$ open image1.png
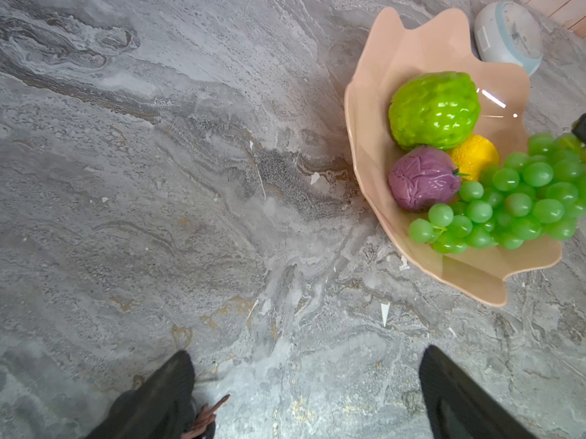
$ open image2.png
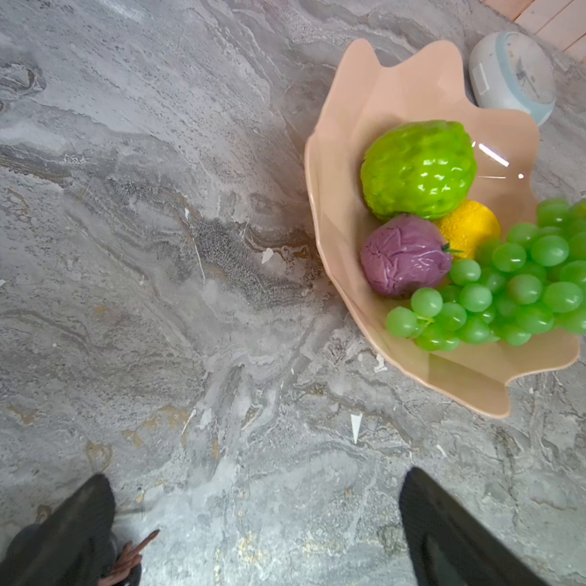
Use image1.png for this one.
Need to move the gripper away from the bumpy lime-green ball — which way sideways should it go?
left
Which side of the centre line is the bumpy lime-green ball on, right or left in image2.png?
right
